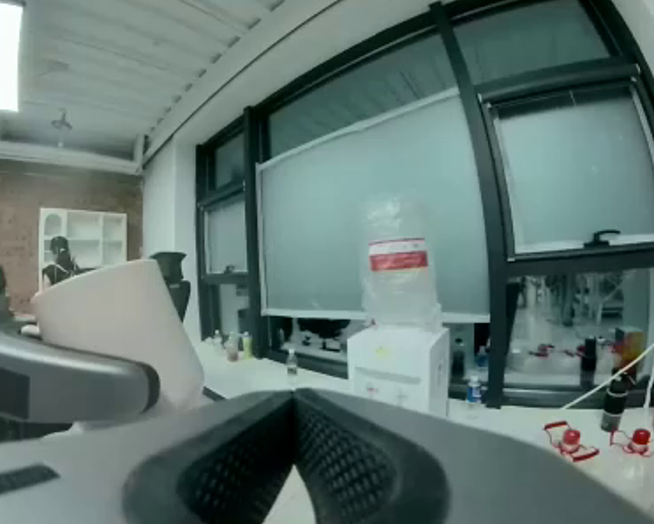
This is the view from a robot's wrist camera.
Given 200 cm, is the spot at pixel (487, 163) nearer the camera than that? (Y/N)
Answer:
Y
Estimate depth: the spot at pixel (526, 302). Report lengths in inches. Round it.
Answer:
46 in
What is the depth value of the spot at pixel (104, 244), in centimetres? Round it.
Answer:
242 cm
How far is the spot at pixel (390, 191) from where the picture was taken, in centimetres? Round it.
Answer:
148 cm
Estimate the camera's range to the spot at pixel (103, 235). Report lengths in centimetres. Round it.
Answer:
241 cm
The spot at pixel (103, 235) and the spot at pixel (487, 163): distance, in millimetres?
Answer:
3543 mm
